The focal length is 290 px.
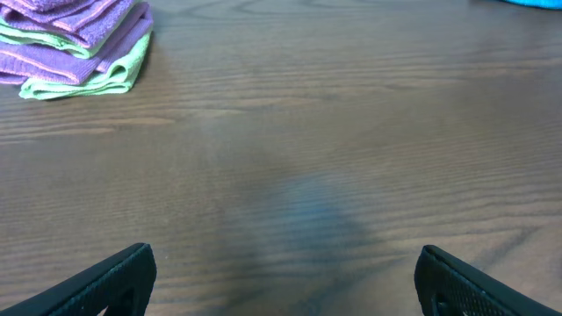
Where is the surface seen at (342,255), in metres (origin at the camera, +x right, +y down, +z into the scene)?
(0.044, 0.073, 0.212)

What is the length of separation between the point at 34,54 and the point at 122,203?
18.6cm

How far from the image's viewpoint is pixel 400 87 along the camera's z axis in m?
0.333

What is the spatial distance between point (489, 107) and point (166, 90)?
0.365 m

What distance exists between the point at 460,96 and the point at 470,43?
13.0cm

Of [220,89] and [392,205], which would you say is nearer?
[392,205]

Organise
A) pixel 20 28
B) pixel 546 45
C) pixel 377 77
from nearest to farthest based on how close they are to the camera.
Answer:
pixel 20 28 → pixel 377 77 → pixel 546 45

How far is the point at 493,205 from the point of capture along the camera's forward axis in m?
0.237

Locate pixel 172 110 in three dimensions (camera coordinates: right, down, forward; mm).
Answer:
(-121, -52, 310)

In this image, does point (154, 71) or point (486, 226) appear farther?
point (154, 71)

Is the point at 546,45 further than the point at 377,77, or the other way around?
the point at 546,45

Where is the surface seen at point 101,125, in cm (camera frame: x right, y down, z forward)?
(-18.9, -3.4, 29.5)

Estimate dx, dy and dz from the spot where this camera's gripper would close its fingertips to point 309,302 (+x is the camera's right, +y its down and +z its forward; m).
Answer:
(0.019, 0.064, 0.097)

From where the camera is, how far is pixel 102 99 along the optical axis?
1.054ft

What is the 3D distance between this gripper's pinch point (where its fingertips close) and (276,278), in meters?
0.119

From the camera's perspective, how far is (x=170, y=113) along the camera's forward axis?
12.03 inches

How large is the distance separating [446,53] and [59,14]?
44.4cm

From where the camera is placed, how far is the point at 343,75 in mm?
347

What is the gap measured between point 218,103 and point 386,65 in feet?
0.708

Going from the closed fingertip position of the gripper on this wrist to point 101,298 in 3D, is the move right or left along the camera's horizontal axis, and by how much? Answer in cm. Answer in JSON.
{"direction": "left", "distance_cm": 4.4}

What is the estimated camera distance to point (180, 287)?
0.198 metres

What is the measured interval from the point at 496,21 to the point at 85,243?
0.593m

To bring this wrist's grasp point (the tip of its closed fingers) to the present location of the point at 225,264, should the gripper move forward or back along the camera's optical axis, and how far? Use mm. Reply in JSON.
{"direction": "forward", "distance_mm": 113}

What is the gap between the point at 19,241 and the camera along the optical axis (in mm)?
218

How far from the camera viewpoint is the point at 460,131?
0.950 ft

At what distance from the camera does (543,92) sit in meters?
0.328

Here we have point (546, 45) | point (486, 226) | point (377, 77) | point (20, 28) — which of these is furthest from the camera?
point (546, 45)
